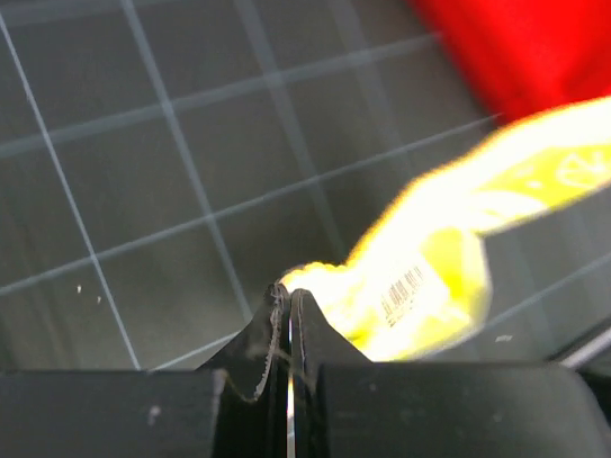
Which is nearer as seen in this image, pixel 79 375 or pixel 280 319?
pixel 79 375

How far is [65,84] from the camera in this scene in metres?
0.39

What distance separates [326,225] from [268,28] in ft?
0.71

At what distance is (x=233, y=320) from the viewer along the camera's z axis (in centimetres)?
41.1

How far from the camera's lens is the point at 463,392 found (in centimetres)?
3.3

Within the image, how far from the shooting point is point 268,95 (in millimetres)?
458

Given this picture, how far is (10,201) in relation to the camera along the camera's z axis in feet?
1.19

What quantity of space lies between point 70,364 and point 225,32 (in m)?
0.35

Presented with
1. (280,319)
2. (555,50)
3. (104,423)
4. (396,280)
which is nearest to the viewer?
(104,423)

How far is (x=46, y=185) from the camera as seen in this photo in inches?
14.77

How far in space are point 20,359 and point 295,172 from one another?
0.29 metres

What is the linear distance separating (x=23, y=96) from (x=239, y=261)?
0.776 ft

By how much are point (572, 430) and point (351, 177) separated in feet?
1.48

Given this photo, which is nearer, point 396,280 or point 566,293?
point 396,280

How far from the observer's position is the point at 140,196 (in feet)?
1.31

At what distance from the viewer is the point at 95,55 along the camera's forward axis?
1.334 feet

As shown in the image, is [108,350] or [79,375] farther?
[108,350]

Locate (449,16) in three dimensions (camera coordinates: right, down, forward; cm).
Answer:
(15.7, -23.2, 48.9)

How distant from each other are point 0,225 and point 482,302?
1.603ft

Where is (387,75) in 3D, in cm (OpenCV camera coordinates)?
(9.4, -17.5, 51.1)

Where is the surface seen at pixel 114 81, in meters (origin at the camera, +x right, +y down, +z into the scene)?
(-0.177, -0.136, 0.408)

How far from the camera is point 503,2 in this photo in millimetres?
589

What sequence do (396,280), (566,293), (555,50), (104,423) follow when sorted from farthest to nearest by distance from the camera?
(555,50), (566,293), (396,280), (104,423)
